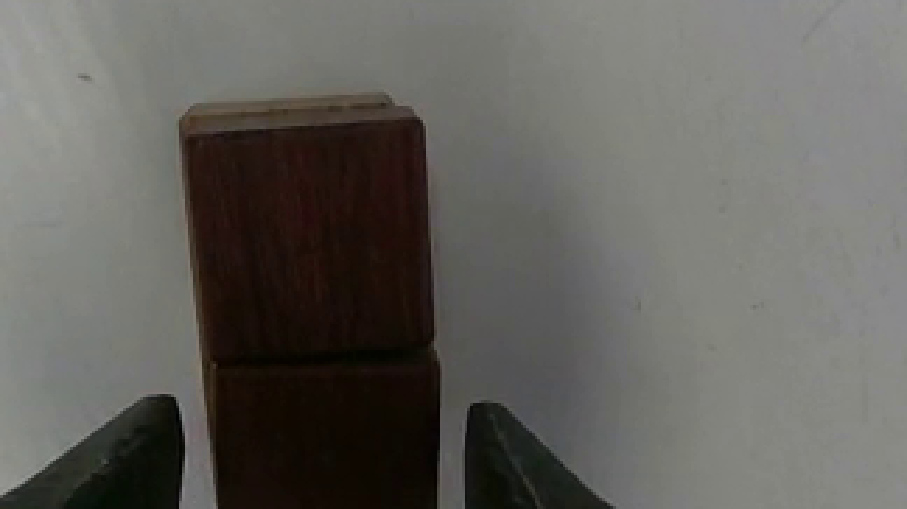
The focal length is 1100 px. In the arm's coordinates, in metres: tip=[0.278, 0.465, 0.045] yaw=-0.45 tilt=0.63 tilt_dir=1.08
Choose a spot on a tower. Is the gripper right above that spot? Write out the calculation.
Tower: pixel (312, 337)
Where the gripper would land: (317, 426)
Offset right in the picture ≈ -0.001 m
Offset up in the picture ≈ 0.014 m
Picture right, in the arm's axes = (cos(yaw), sin(yaw)) = (cos(-0.45), sin(-0.45)) = (0.900, -0.435)
Picture up, in the arm's axes = (-sin(yaw), cos(yaw)) = (0.435, 0.900)
Move = offset right · picture right + offset up · picture up = -0.001 · (0.900, -0.435) + 0.014 · (0.435, 0.900) = (0.005, 0.013) m
Target = tip + move = (0.278, 0.465) + (0.005, 0.013) = (0.283, 0.478) m
Distance to move = √(0.005² + 0.013²) = 0.014 m
Lined up (within 0.02 m)? 0.014 < 0.02, so yes
